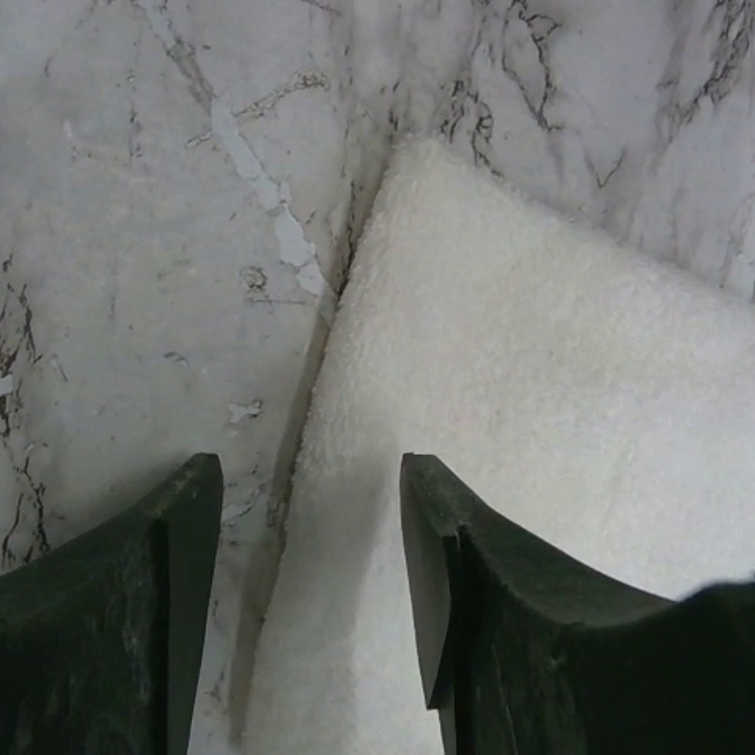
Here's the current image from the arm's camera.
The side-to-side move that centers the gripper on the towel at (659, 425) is 10 cm right.
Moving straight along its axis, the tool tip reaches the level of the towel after 4 cm.
